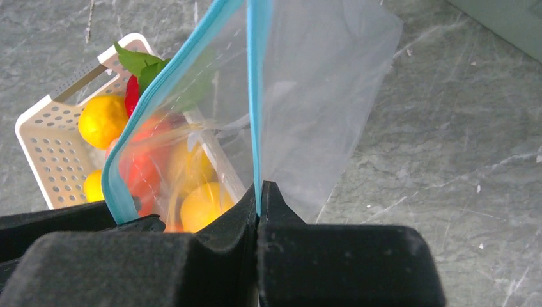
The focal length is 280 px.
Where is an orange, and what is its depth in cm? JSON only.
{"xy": [104, 116], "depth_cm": 35.1}
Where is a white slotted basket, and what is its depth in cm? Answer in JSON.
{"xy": [62, 158], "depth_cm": 38.3}
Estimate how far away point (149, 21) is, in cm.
42.3
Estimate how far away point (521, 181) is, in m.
0.322
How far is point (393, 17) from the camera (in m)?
0.360
